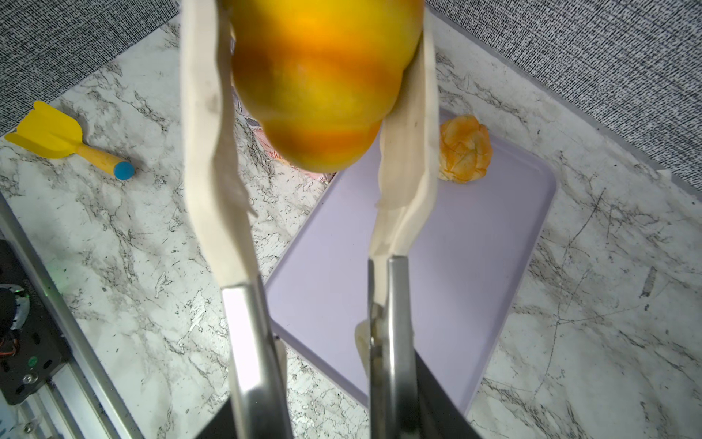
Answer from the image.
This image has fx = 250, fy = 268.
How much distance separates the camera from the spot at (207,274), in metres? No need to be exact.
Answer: Approximately 0.33 metres.
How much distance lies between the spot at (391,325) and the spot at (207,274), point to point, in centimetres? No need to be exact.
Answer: Approximately 33 centimetres.
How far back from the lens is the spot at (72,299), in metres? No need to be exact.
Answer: Approximately 0.32 metres.
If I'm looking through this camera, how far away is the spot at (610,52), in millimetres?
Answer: Approximately 345 millimetres.
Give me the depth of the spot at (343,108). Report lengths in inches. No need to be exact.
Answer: Approximately 3 inches.
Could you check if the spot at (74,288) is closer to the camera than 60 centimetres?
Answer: Yes.
